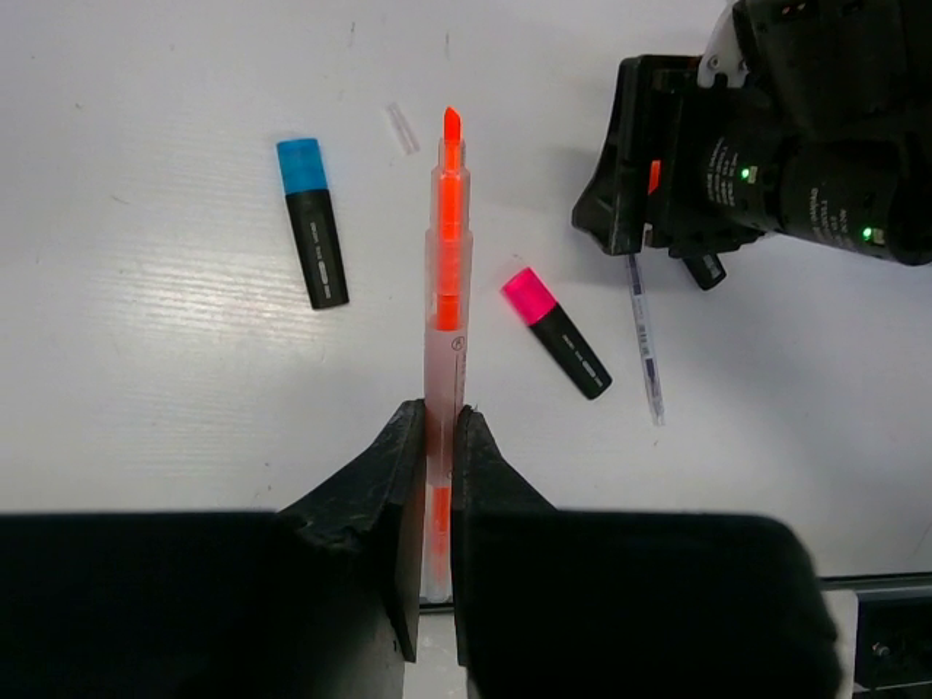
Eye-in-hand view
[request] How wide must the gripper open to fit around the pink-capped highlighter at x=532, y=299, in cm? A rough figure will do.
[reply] 3 centimetres.
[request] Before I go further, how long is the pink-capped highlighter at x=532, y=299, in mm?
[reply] 105 millimetres.
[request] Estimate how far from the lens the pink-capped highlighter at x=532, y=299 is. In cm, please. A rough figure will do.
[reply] 39 centimetres.
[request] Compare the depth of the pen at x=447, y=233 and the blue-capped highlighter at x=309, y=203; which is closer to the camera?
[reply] The pen.
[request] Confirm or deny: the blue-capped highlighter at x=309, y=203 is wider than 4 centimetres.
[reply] No.
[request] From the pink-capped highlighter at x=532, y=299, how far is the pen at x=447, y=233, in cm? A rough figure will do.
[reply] 28 centimetres.
